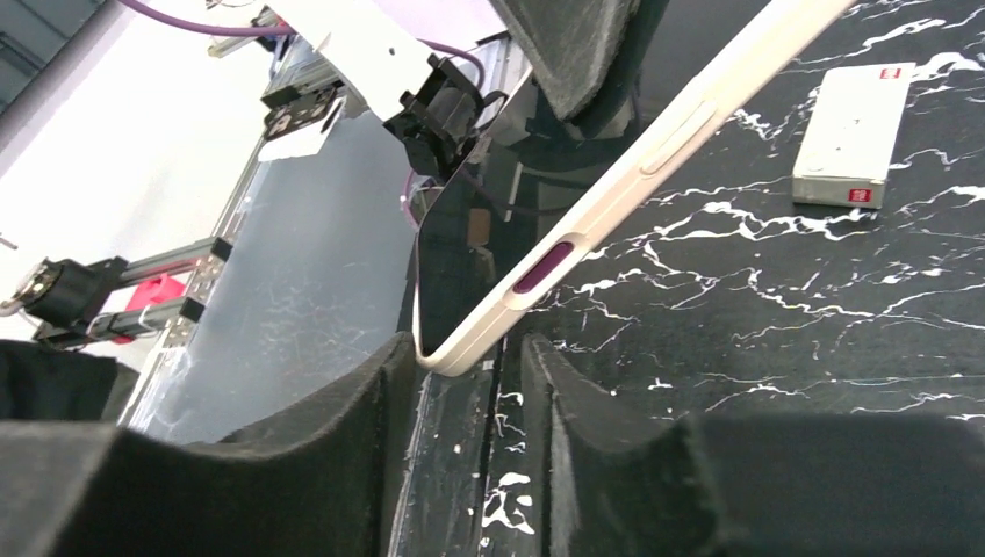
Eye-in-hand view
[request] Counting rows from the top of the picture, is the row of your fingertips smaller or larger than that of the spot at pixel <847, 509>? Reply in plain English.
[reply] The row number is smaller for the fingertips.
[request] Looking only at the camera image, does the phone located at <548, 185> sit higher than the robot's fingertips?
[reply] Yes.
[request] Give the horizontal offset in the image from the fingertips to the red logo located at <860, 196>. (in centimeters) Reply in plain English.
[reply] For the red logo located at <860, 196>: 26.6 cm right.
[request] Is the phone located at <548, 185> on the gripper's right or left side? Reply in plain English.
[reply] Hmm, right.
